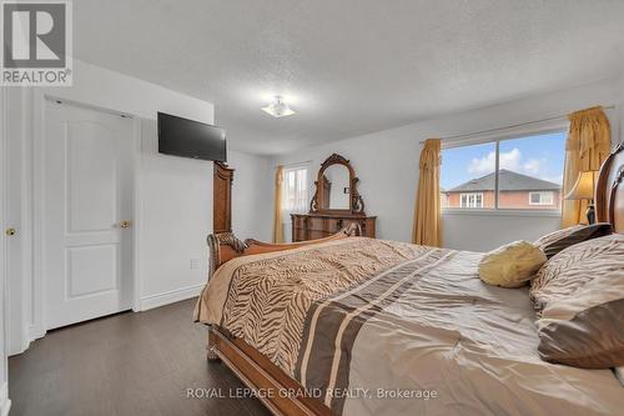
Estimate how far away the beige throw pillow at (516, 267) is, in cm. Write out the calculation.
Opposite edges: (479, 278), (545, 253)
True size ≈ 38.1 cm
Size in the image = √((545 - 479)² + (278 - 253)²) = 71 px
Focal length ≈ 250 px
Distance = focal length × true size / size in the image = 250 × 38.1 / 71 = 134.2 cm
